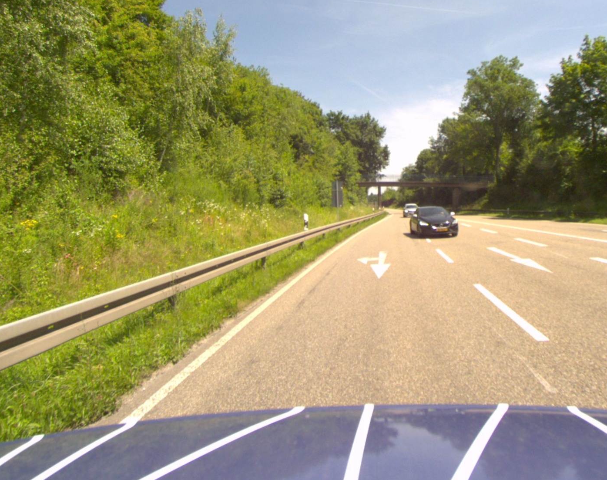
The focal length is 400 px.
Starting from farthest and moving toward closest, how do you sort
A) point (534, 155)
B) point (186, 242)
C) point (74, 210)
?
point (534, 155) → point (186, 242) → point (74, 210)

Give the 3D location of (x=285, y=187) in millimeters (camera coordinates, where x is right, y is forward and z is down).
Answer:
(-988, 27679, -3686)

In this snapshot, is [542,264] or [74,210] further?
[74,210]

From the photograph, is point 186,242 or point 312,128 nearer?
point 186,242

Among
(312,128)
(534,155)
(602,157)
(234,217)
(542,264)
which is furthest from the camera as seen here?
(312,128)

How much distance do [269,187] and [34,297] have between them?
62.5ft

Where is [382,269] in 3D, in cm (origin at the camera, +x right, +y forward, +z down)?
(211, 1006, 76)

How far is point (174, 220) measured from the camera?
1372 centimetres

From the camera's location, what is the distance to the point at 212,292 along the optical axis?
7.75 metres

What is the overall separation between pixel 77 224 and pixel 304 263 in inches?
216

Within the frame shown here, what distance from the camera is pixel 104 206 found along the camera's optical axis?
13.6m

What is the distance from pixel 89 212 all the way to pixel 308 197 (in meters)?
22.8

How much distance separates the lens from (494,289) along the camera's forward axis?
22.9 ft

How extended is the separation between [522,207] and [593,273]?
133 ft

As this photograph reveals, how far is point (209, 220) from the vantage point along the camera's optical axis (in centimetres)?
1735

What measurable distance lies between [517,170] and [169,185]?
47.2 m

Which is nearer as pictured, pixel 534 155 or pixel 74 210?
pixel 74 210

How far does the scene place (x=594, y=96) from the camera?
30.2 m

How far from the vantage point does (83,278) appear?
27.7ft

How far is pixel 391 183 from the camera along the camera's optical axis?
6733 cm

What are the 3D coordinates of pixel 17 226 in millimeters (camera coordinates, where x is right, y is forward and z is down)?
(-6000, 9766, -349)

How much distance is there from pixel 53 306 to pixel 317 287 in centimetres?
449

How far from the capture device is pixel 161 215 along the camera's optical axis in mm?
13324
